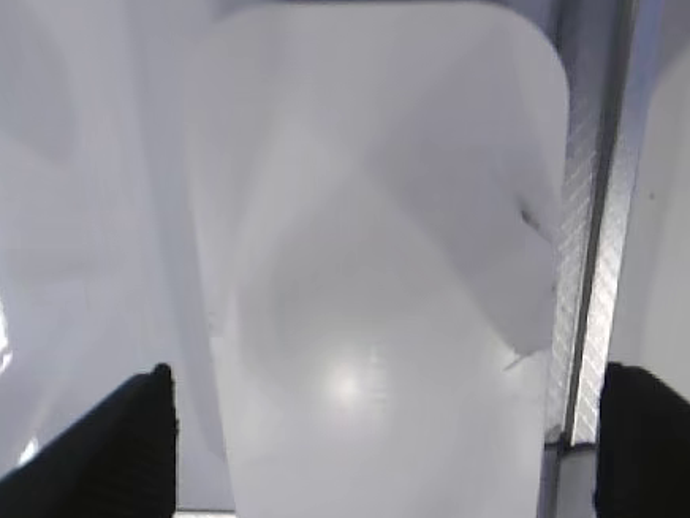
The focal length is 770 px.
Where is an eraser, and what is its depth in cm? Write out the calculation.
Pixel: (379, 304)
Endpoints: (209, 304), (553, 304)
Size in the image = 553 − 209 = 344 px
True size ≈ 5.9 cm
Distance = focal length × true size ÷ size in the image = 770 × 5.9 ÷ 344 = 13.2 cm
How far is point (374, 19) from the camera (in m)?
0.12
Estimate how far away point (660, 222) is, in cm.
17.1
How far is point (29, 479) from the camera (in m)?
0.08
